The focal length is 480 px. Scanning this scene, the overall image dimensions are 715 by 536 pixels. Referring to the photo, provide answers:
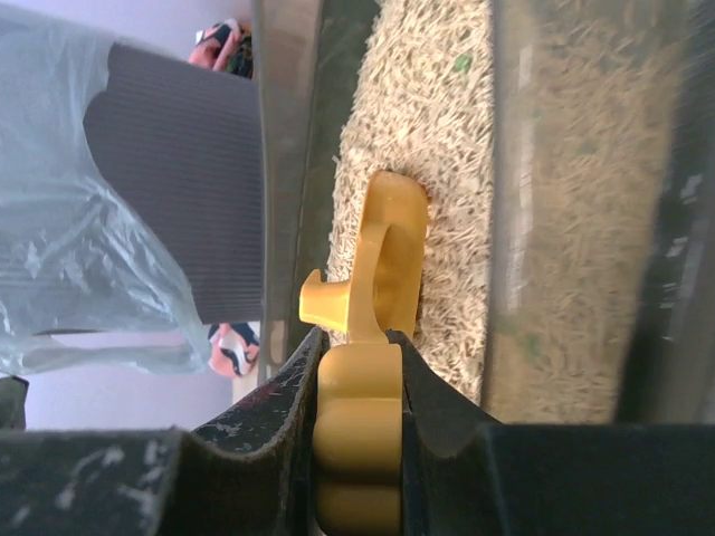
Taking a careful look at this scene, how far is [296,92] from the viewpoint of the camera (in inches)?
10.35

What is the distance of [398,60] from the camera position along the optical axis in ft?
0.877

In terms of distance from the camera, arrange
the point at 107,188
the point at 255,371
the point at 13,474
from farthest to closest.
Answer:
the point at 255,371
the point at 107,188
the point at 13,474

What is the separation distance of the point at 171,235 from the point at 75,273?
61mm

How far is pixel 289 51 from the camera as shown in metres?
0.254

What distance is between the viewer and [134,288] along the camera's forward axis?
1.036 feet

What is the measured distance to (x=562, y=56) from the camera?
19.1 cm

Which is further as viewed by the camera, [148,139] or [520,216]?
[148,139]

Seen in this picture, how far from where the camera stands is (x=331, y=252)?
298 mm

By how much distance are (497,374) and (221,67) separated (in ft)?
1.821

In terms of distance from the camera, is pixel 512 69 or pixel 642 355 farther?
pixel 512 69

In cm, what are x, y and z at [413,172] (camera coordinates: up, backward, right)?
(5.0, -25.4, 3.0)

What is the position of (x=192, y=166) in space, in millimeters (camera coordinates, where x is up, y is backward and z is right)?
(70, -339, -114)

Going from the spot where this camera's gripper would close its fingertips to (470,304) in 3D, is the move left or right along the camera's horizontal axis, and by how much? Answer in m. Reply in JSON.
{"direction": "right", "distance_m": 0.049}

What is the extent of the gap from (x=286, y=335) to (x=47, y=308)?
0.151 meters

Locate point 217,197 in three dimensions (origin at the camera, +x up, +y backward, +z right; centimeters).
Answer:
(5.1, -35.0, -10.0)

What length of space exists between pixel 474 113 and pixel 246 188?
0.635 ft

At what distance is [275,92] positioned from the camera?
258mm

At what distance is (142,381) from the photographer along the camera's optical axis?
0.816 meters

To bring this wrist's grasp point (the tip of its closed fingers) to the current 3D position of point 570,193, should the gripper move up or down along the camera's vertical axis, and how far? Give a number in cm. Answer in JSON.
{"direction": "up", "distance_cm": 4.9}

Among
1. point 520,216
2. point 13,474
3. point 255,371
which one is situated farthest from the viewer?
point 255,371

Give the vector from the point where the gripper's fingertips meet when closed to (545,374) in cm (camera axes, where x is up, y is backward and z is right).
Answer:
(-1.9, -3.2, 7.0)

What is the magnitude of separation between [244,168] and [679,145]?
0.943ft

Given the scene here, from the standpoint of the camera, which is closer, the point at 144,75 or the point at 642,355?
the point at 642,355

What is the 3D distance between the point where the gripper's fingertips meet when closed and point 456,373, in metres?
0.089

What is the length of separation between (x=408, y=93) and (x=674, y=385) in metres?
0.190

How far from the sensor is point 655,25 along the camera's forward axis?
0.162m
